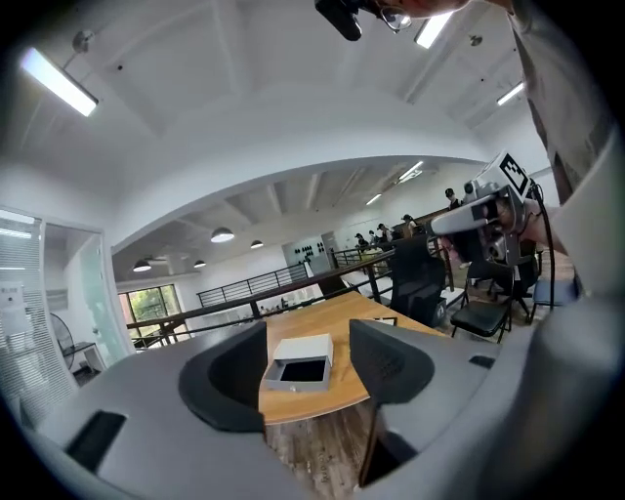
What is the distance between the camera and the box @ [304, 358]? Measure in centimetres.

Close to 50.7 cm.

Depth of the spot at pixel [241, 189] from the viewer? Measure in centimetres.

The depth is 148.7 cm.

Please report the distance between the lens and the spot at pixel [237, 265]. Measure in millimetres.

6852 mm.

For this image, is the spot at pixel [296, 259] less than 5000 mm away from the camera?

no

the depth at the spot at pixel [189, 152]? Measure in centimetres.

131.4 cm, roughly.

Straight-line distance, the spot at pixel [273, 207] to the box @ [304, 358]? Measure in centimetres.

My estimate is 590.1 cm.

